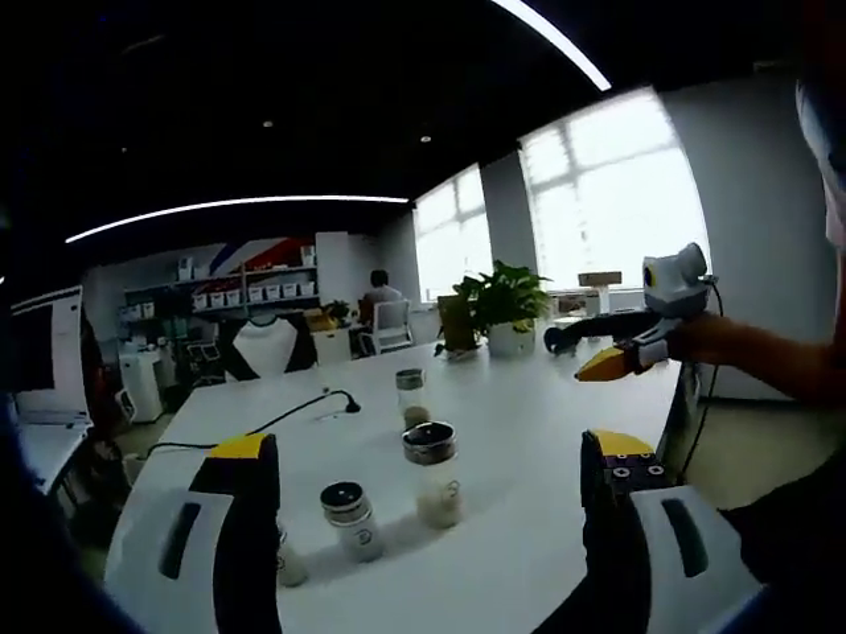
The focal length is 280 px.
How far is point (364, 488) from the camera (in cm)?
33.2
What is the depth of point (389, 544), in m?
0.222
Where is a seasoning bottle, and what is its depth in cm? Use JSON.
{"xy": [427, 443], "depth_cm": 24.5}
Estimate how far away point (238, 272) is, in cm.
415.9
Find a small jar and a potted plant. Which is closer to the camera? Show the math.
Small jar: pixel (410, 379), depth ~ 47.9 cm
Potted plant: pixel (506, 300), depth ~ 101.0 cm
Comparison: 47.9 < 101.0
Closer to the camera: small jar
